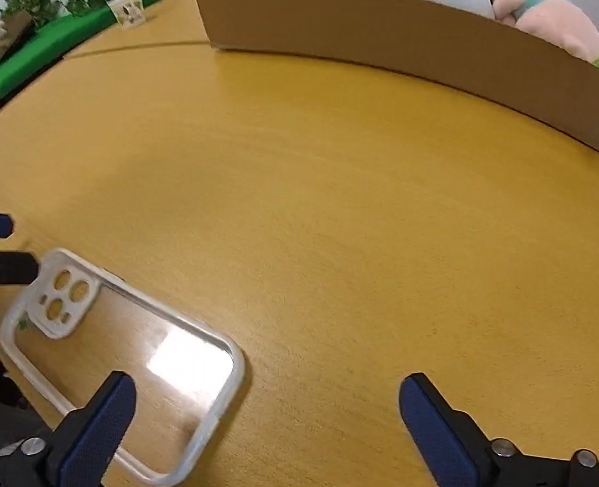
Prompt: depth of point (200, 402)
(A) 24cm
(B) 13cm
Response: (B)

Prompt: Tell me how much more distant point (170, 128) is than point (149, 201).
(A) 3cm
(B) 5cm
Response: (B)

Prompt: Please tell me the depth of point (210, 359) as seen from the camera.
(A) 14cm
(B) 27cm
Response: (A)

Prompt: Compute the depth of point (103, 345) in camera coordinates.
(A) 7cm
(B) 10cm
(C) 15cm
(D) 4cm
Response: (C)

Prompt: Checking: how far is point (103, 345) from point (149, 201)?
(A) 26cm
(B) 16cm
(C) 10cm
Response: (C)

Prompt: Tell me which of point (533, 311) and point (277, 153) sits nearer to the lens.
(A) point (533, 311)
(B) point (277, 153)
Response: (A)

